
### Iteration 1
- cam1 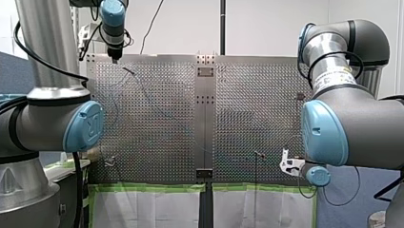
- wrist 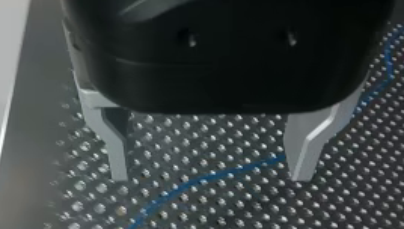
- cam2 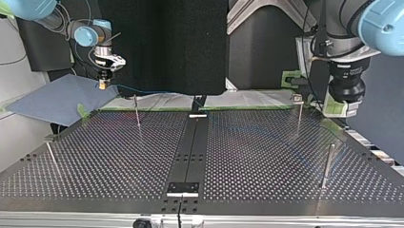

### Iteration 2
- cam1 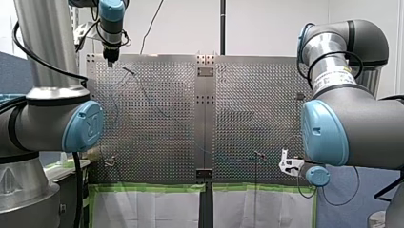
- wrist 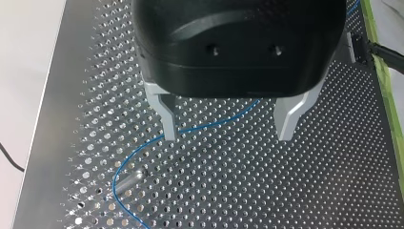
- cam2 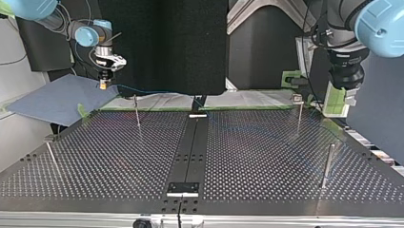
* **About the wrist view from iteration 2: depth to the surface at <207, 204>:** 47.3 cm
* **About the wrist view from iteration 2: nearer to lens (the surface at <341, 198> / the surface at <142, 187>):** The surface at <142, 187>
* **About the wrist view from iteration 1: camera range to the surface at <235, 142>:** 49.4 cm
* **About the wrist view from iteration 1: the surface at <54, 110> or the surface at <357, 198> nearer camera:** The surface at <54, 110>
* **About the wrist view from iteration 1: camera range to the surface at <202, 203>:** 44.9 cm
